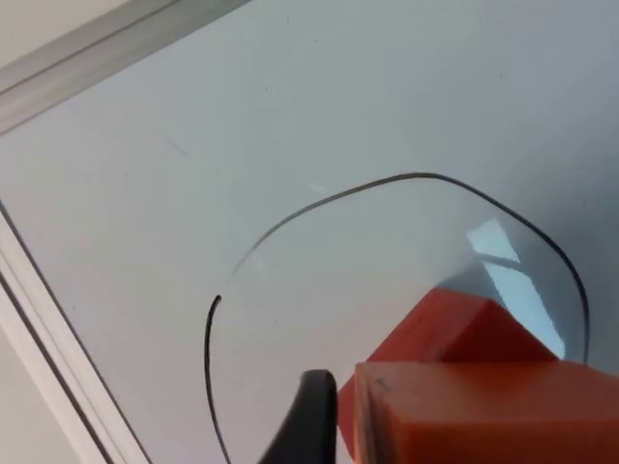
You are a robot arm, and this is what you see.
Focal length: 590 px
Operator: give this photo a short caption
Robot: red block and a dark curved line on a whiteboard
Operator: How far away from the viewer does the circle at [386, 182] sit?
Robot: 19.7 cm
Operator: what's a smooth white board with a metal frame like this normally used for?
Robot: it's normally used for writing and drawing on with dry-erase markers.
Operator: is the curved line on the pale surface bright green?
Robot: no, it's dark, close to black
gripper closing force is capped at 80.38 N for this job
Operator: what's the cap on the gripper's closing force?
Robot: the closing force is capped at 80.38 N.
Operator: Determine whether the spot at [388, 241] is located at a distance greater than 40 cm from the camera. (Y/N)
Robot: N
